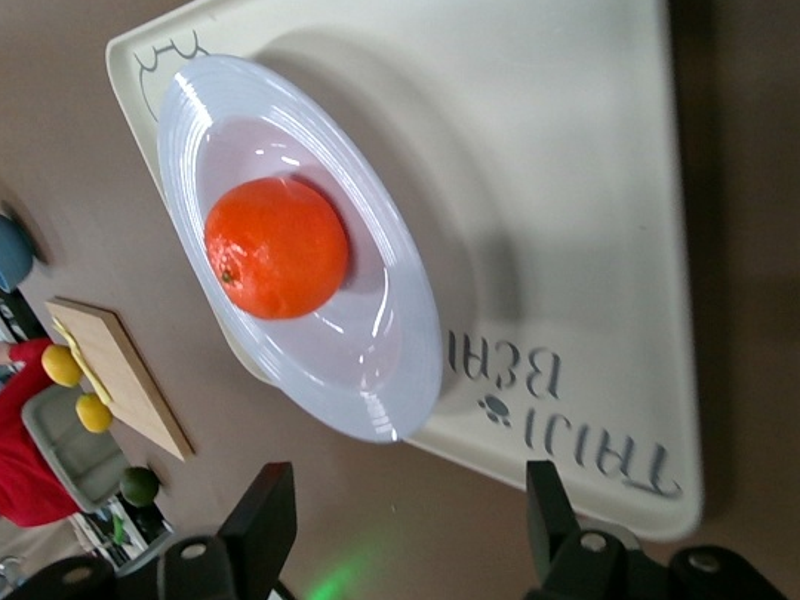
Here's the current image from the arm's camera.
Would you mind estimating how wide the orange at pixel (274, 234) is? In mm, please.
69 millimetres
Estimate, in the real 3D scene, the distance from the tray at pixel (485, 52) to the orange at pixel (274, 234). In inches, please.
5 inches
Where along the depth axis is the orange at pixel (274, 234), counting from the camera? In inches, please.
11 inches
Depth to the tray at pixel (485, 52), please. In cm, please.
21 centimetres
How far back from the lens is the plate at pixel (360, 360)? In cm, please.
33 centimetres
